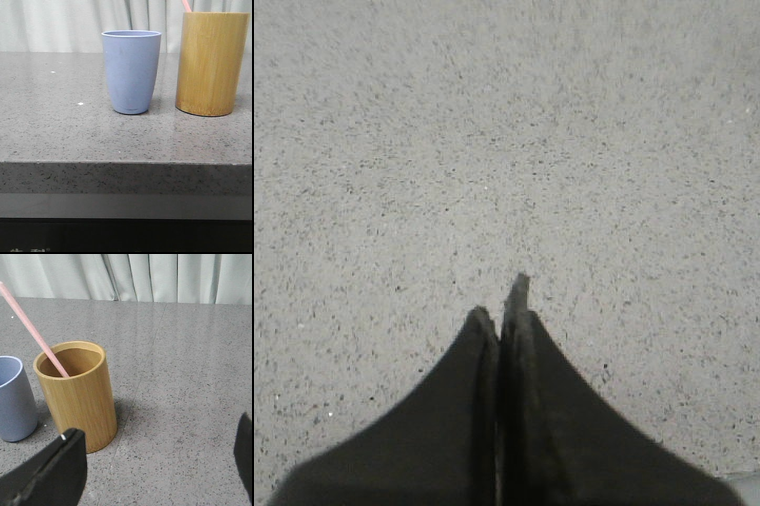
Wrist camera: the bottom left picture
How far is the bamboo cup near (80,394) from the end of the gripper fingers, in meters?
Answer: 0.199 m
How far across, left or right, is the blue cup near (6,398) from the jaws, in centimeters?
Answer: left 18.4 cm
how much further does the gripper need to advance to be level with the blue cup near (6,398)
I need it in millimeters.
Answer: 188 mm
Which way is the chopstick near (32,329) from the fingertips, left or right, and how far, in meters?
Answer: left 0.145 m
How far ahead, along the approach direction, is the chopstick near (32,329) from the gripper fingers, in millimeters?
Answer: 202 mm
